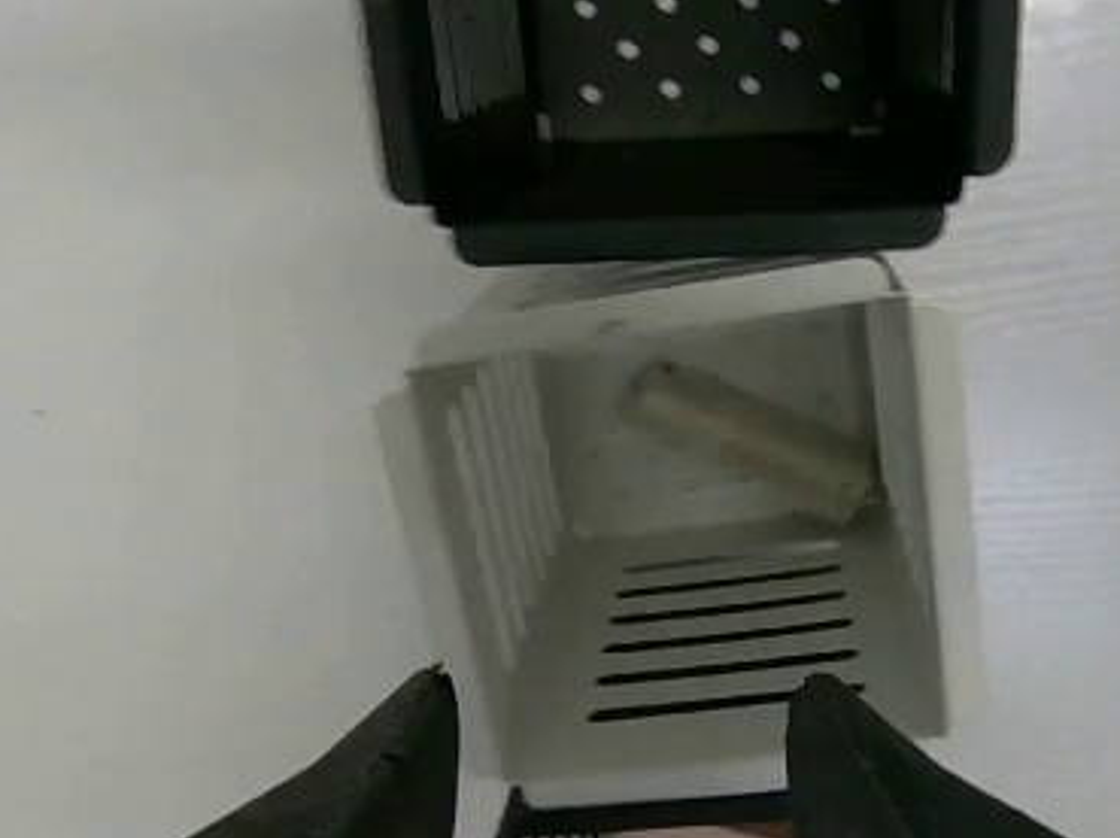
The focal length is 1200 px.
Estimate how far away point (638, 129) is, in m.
0.260
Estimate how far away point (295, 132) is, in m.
0.268
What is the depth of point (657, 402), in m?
0.276
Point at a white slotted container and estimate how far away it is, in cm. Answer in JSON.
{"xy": [632, 599], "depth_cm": 26.2}
